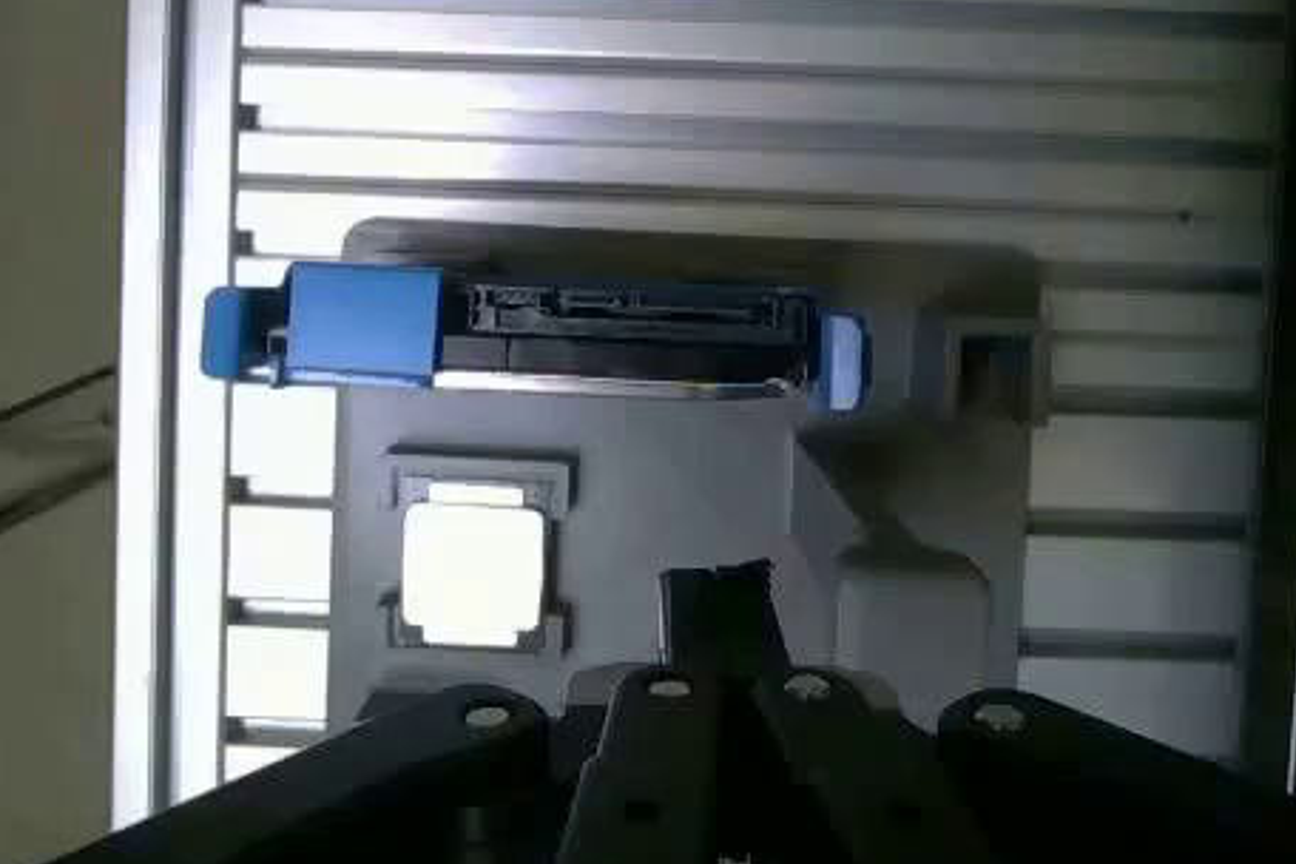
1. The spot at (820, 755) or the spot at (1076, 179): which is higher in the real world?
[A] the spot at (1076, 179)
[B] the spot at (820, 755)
B
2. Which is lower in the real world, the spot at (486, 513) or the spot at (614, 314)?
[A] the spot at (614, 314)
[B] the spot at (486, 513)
B
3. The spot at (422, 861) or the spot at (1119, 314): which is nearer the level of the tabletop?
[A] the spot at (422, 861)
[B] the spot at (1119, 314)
B
